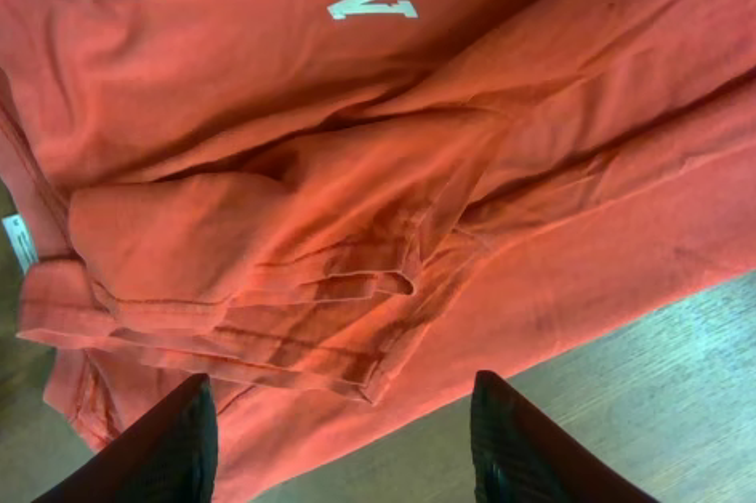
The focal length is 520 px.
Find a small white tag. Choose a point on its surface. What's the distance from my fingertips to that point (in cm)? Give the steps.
Where the fingertips would meet: at (342, 399), depth: about 9.5 cm
Small white tag: at (20, 237), depth: about 25.8 cm
Ahead = object depth - fingertip depth = 25.8 - 9.5 = 16.3 cm
Right of the fingertips: about -16.3 cm
Down from the fingertips: about -2.2 cm
Straight-line distance = sqrt(ahead^2 + right^2 + down^2) = sqrt(16.3^2 + (-16.3)^2 + (-2.2)^2) = 23.2 cm
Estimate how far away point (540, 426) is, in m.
0.07
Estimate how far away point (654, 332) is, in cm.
29.6
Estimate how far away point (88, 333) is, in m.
0.26
